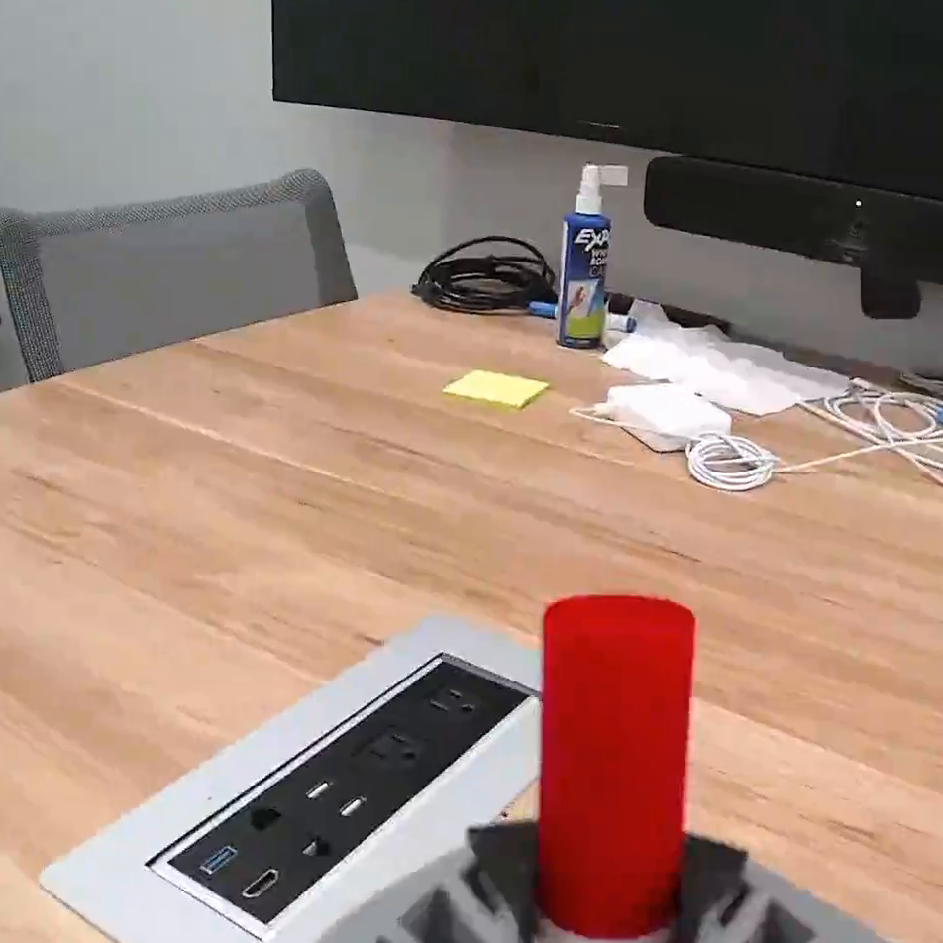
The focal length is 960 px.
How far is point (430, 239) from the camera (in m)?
1.33
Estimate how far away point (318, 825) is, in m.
0.38
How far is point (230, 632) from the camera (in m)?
0.49
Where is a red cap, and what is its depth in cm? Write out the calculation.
Pixel: (617, 653)
Edges: (611, 938), (619, 595)
Span in the image = √((619 - 611)² + (938 - 595)²) = 343 px
Real span ≈ 3.8 cm
Distance = focal length × real span / span in the image = 960 × 3.8 / 343 = 10.6 cm
